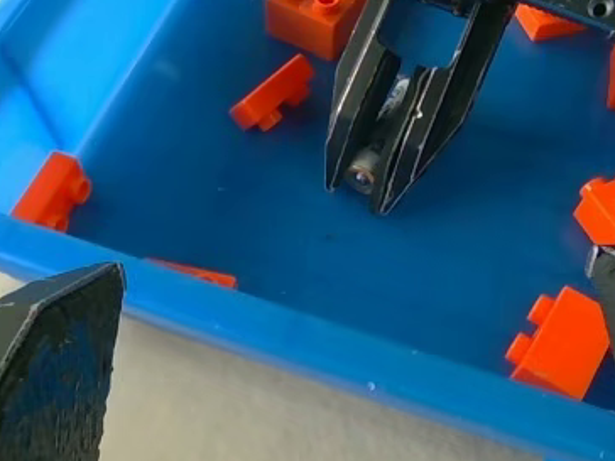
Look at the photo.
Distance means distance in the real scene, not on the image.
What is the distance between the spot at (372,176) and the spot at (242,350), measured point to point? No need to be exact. 0.09 m
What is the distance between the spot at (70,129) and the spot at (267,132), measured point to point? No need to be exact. 0.07 m
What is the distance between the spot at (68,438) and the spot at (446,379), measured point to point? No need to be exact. 0.08 m
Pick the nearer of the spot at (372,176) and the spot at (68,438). the spot at (68,438)
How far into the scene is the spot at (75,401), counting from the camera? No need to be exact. 0.08 m
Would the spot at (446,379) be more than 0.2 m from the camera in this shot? no
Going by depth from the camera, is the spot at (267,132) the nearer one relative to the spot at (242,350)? no
